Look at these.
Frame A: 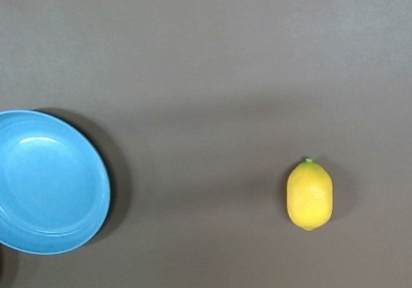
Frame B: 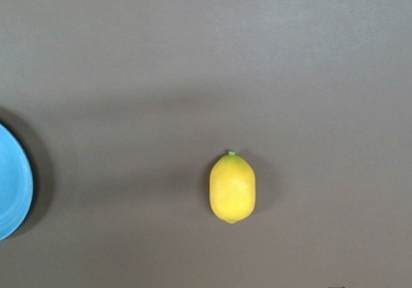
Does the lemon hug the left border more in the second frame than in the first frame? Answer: yes
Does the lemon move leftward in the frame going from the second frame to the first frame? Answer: no
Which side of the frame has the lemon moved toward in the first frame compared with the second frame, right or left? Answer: right
